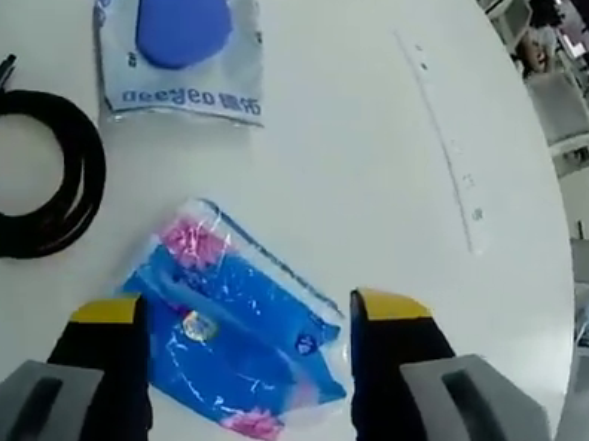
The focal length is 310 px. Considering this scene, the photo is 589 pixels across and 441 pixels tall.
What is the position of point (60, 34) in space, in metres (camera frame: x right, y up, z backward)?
(-0.166, 0.127, -0.148)

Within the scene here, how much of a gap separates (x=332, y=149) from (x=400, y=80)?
14.9 cm

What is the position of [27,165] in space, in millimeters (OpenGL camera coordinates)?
(-153, 25, -132)

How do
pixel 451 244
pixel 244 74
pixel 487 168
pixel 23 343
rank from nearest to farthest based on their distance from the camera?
pixel 23 343, pixel 244 74, pixel 451 244, pixel 487 168

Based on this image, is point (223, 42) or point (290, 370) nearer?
point (290, 370)

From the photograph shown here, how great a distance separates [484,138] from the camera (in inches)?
15.21

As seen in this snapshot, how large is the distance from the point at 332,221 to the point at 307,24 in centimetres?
19.2

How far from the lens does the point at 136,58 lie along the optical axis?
0.549 feet

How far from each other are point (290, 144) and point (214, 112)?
0.066 meters

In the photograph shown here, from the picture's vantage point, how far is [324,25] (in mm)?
274

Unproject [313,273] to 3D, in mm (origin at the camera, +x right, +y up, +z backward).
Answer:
(13, -36, -211)

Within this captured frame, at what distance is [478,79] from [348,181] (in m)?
0.397

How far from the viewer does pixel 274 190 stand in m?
0.210

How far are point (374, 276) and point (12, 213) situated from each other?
24.8 centimetres

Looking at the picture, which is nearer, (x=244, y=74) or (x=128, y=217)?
(x=128, y=217)

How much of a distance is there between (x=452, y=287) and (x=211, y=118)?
0.270m

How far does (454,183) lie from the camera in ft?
1.040

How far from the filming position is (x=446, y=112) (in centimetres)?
34.6

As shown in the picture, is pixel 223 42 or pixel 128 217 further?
pixel 223 42

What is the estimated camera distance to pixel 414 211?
27.4 cm

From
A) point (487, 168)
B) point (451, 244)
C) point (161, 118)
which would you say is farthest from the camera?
point (487, 168)

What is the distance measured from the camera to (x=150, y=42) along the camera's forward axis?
6.76 inches

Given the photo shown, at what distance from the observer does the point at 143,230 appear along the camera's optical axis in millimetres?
164
